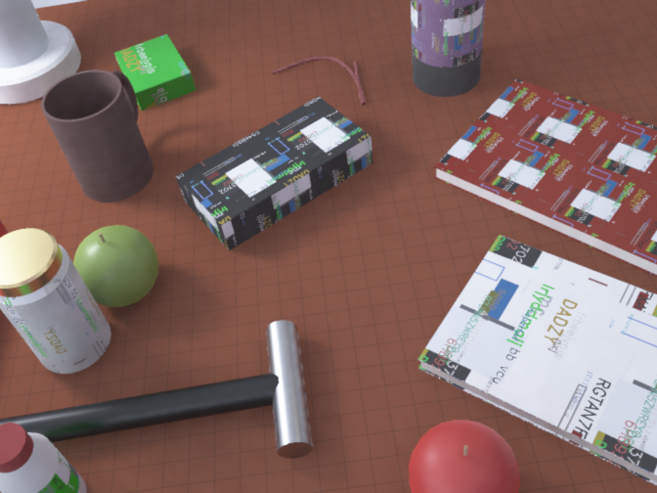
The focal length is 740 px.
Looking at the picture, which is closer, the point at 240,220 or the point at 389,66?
the point at 240,220

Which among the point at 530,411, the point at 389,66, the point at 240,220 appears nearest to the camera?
the point at 530,411

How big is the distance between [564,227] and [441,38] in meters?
0.238

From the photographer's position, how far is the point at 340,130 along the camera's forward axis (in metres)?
0.741

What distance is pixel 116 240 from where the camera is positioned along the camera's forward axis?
2.083 ft

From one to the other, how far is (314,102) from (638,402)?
1.402 feet

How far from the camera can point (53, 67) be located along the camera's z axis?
88.1 cm

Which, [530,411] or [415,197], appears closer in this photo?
[530,411]

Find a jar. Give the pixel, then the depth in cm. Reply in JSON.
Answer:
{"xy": [46, 299], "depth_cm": 55.5}

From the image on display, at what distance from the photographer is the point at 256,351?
0.626m

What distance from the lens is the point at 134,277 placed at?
633 mm

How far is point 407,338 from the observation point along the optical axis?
2.030ft

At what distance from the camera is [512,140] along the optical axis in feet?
2.422

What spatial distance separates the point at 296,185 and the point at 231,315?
14.2cm

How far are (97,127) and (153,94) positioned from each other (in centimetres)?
17.0

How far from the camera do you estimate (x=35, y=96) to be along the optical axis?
887 mm

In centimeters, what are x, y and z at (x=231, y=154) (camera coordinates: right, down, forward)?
(-9.7, -9.2, 73.6)

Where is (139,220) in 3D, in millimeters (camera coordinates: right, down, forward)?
(-191, -26, 742)
